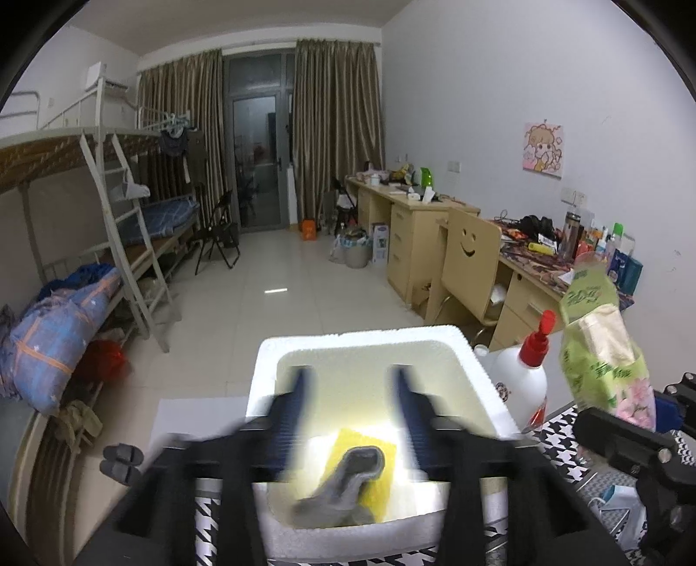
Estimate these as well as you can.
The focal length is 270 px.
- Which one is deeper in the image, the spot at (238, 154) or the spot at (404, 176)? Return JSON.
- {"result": "spot at (238, 154)"}
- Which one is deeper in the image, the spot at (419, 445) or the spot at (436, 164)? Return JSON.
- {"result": "spot at (436, 164)"}
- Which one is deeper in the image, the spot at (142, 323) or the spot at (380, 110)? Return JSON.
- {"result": "spot at (380, 110)"}
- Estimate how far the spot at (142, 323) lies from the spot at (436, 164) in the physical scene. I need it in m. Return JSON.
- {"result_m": 2.74}
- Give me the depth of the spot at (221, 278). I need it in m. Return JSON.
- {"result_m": 2.33}
